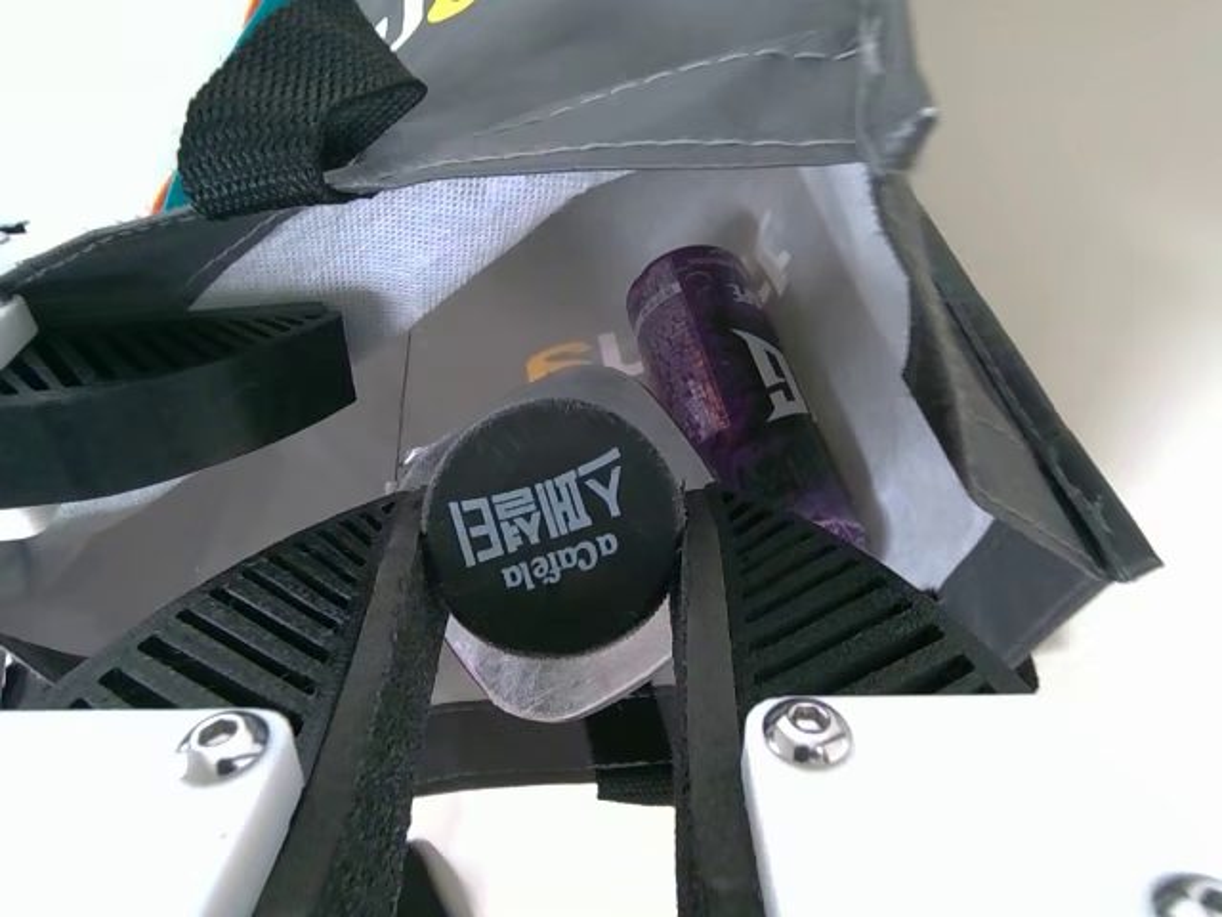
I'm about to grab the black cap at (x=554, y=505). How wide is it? About 3.7 centimetres.
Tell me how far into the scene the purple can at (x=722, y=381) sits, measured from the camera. About 26.9 centimetres.
